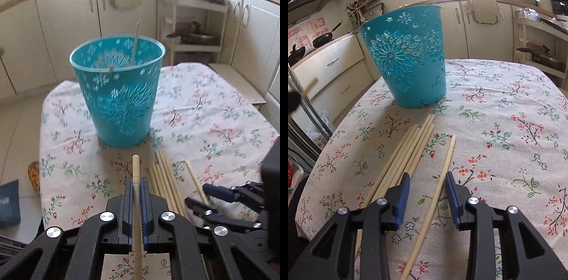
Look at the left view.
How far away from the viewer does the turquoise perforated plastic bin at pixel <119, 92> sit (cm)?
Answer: roughly 19.3 cm
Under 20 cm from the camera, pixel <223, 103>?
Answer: no
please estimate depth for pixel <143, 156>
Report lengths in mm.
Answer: roughly 285 mm
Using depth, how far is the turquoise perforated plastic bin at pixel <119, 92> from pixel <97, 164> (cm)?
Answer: roughly 13.3 cm
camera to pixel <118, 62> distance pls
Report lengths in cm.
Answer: roughly 27.0 cm
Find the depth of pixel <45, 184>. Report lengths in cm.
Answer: roughly 24.4 cm
